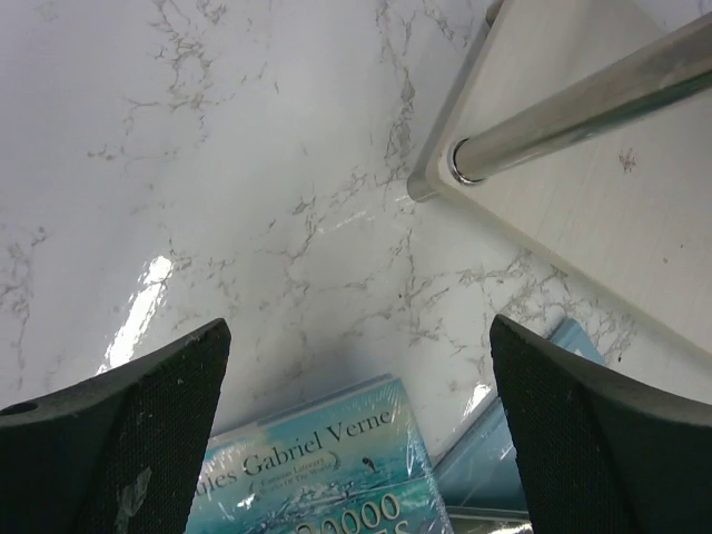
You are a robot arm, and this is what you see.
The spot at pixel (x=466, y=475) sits 13 in from the camera.
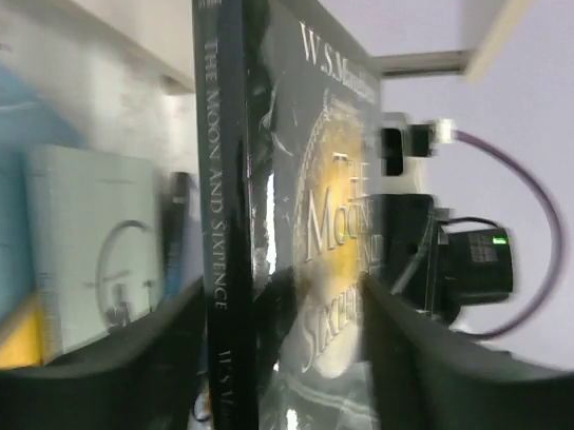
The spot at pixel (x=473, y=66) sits 15 in from the camera.
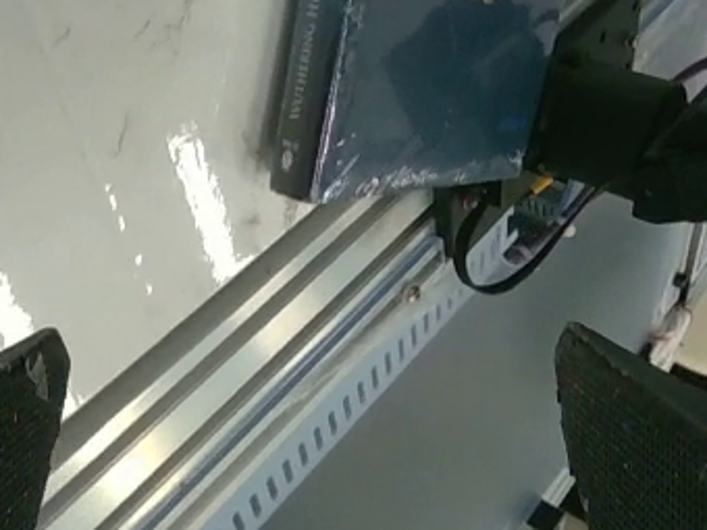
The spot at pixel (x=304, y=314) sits 13 in from the camera.
